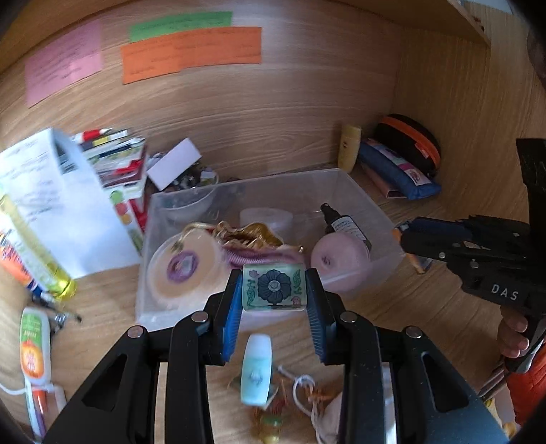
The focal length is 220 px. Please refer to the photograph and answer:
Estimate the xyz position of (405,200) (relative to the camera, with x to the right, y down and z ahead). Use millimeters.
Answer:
(256, -41, 371)

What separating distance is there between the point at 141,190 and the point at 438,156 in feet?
1.60

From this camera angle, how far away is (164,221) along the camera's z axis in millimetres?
266

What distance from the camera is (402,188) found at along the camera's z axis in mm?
325

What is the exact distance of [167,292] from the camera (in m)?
0.14

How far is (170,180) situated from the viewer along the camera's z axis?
0.26 meters

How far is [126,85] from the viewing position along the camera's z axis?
21.2cm

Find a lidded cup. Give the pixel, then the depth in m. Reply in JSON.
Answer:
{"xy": [184, 266], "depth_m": 0.154}

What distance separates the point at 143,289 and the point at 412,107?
0.54 meters

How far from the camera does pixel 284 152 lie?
40.0 centimetres

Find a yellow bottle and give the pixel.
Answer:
(35, 264)

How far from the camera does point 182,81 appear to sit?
24.7cm

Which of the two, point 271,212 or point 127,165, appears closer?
point 127,165

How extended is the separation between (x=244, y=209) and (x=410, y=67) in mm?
452

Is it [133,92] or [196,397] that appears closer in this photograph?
[196,397]

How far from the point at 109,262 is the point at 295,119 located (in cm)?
37.8

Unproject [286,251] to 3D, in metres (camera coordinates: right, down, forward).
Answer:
(0.013, 0.029, 0.214)

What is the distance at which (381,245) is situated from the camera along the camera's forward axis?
0.761 ft

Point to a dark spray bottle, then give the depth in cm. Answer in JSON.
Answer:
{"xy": [341, 225], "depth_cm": 25.9}

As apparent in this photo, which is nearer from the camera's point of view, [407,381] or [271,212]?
[407,381]

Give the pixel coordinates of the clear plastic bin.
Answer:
(361,195)

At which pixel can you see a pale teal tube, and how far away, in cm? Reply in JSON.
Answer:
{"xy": [256, 368], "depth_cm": 15.6}

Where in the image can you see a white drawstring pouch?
(328,418)
